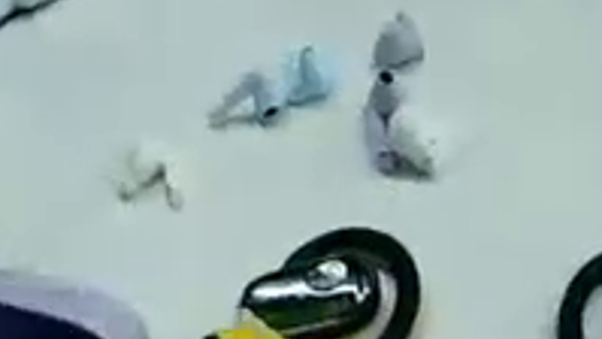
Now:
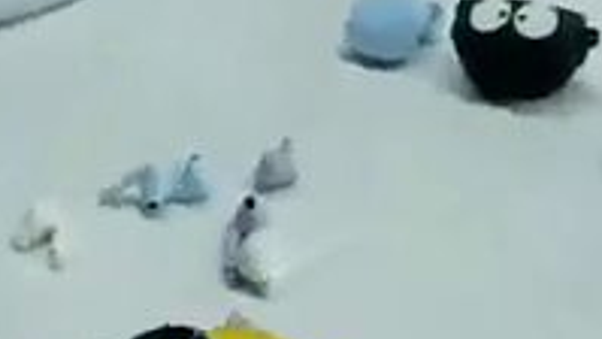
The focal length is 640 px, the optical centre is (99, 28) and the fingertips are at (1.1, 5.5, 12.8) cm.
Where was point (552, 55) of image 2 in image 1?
out of view
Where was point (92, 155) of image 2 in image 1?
[187, 83]
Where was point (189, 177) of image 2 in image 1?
[306, 71]
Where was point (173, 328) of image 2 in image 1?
[338, 232]
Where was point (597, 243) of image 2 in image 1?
out of view
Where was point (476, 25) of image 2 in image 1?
out of view
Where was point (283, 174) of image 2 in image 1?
[410, 47]
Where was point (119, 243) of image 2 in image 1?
[242, 162]
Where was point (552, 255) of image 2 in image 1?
out of view
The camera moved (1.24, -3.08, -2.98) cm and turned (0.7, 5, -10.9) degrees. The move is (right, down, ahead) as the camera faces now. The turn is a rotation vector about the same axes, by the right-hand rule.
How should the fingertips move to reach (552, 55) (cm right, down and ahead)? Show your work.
Same point in image 1: out of view, so can't triangulate
Depth by eye ≈ 22.9 cm
Right of the camera ≈ 19.8 cm
Down from the camera ≈ 1.2 cm
Offset = (right, down, depth) − fingertips = (19.8, 1.2, 22.9) − (1.1, 5.5, 12.8) = (18.7, -4.3, 10.1) cm
Between the fingers? no
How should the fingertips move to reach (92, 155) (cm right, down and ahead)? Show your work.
Same point in image 1: (187, 83)
Lens distortion: small
Corrected for the turn = (187, 83) rotated by (-0.7, -5, 10.9) degrees = (118, 101)
Disparity in y = 101 − 155 = -54 px
Pixels from centre = 101 − 28 = 73 px
Depth = (focal length × move down − pixels from centre × move ahead) / disparity = (640 × (-3.08) − 73 × (-2.98)) / (-54) = (-1971.2 − (-217.54)) / (-54) = -1753.66 / (-54) = 32.5 cm
Right of the camera ≈ -0.4 cm
Down from the camera ≈ 6.6 cm
Offset = (right, down, depth) − fingertips = (-0.4, 6.6, 32.5) − (1.1, 5.5, 12.8) = (-1.5, 1.1, 19.7) cm
Between the fingers? no
